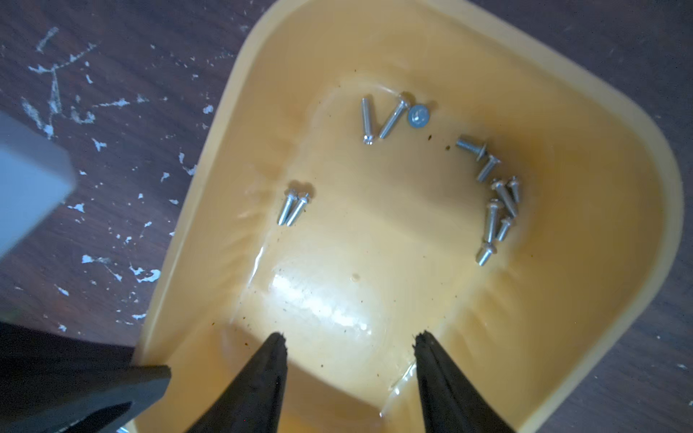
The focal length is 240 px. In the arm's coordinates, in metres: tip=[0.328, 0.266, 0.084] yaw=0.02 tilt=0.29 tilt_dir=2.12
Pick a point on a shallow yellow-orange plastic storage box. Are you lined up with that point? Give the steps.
Shallow yellow-orange plastic storage box: at (371, 274)
Spot straight below the gripper: (363, 267)
Gap right in the picture ≈ 0.006 m
Gap up in the picture ≈ -0.005 m
Picture right, in the arm's axes = (cos(yaw), sin(yaw)) = (cos(0.02), sin(0.02)) = (1.000, 0.020)
Picture up, in the arm's axes = (-sin(yaw), cos(yaw)) = (-0.020, 1.000)
Move = gap right * picture right + gap up * picture up = 0.006 * (1.000, 0.020) + (-0.005) * (-0.020, 1.000) = (0.006, -0.005) m
New position = tip + move = (0.328, 0.266) + (0.006, -0.005) = (0.334, 0.261) m
Distance to move = sqrt(0.006^2 + (-0.005)^2) = 0.008 m
Lined up (within 0.02 m)? 0.008 < 0.02, so yes
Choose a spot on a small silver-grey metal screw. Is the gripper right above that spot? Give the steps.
Small silver-grey metal screw: at (402, 105)
Spot straight below the gripper: (363, 267)
Gap right in the picture ≈ 0.021 m
Gap up in the picture ≈ 0.096 m
Picture right, in the arm's axes = (cos(yaw), sin(yaw)) = (cos(0.02), sin(0.02)) = (1.000, 0.020)
Picture up, in the arm's axes = (-sin(yaw), cos(yaw)) = (-0.020, 1.000)
Move = gap right * picture right + gap up * picture up = 0.021 * (1.000, 0.020) + 0.096 * (-0.020, 1.000) = (0.019, 0.096) m
New position = tip + move = (0.328, 0.266) + (0.019, 0.096) = (0.347, 0.362) m
Distance to move = sqrt(0.019^2 + 0.096^2) = 0.098 m
Lined up (within 0.02 m)? 0.098 >= 0.02, so no
